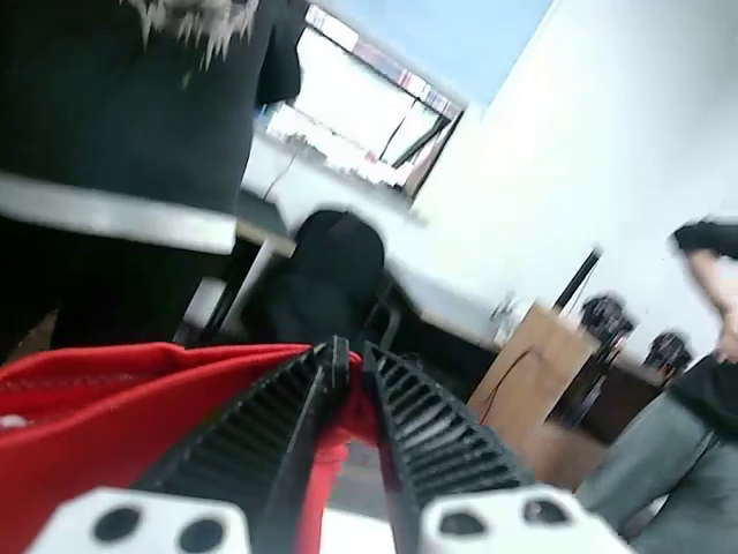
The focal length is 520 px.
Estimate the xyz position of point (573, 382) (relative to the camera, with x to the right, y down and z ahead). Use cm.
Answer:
(57.3, 31.2, 154.6)

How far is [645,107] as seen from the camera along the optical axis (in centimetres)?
202.6

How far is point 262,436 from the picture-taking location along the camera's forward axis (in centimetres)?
9.6

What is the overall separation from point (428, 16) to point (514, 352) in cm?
117.2

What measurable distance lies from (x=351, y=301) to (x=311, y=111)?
682 mm

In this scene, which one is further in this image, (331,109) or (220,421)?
(331,109)

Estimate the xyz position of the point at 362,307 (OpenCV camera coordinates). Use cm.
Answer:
(-6.5, 11.0, 189.3)

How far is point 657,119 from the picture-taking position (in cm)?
205.4

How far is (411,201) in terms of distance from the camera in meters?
1.98

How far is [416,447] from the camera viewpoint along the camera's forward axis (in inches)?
3.68

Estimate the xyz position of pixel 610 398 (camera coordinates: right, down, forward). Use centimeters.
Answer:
(71.6, 37.7, 162.5)

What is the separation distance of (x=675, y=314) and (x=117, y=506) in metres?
2.52

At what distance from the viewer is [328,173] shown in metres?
1.90

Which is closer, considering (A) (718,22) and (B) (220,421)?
(B) (220,421)

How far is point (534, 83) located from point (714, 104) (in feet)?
2.60

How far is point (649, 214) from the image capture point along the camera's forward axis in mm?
2152

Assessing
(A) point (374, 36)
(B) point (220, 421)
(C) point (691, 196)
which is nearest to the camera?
(B) point (220, 421)

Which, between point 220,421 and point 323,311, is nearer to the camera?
point 220,421

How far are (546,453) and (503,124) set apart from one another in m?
1.16

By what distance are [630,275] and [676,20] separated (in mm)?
989

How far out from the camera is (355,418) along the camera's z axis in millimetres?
132

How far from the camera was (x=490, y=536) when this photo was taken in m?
0.07

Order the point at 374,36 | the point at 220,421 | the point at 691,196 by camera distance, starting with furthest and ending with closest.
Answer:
1. the point at 691,196
2. the point at 374,36
3. the point at 220,421
